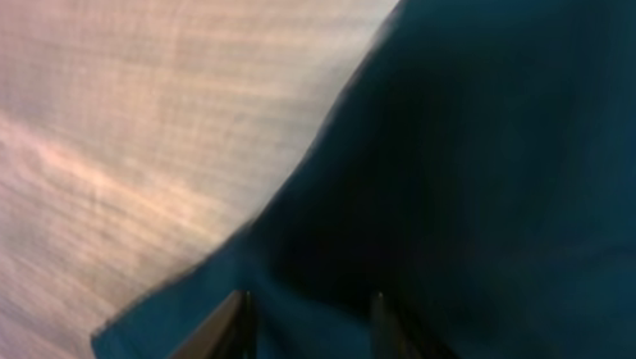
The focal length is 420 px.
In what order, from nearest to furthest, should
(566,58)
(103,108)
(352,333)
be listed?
(566,58), (352,333), (103,108)

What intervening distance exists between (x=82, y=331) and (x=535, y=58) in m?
0.18

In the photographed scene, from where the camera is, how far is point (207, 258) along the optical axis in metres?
0.14

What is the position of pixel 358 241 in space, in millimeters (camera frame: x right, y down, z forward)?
(12, 18, 123)

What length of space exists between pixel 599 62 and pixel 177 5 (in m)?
0.12

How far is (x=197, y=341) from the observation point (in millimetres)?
69

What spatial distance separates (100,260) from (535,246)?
0.14 metres

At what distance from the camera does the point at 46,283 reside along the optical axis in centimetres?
16.1

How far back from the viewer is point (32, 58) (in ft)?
0.51

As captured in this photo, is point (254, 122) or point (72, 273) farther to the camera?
point (72, 273)

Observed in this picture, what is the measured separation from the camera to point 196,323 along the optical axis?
0.14 meters

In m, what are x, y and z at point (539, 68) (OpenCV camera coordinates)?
(0.057, -0.028, 0.105)

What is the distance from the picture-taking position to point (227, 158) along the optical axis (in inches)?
5.27

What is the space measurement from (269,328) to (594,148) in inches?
4.14

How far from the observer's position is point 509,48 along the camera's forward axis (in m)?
0.11

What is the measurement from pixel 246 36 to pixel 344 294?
0.09 meters

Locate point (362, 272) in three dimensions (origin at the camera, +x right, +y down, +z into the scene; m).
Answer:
(0.013, 0.027, 0.124)

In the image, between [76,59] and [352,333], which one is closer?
[352,333]

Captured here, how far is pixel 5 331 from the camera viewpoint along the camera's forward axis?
0.17 meters

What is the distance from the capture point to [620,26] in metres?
0.10

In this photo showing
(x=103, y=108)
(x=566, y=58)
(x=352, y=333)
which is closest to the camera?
(x=566, y=58)
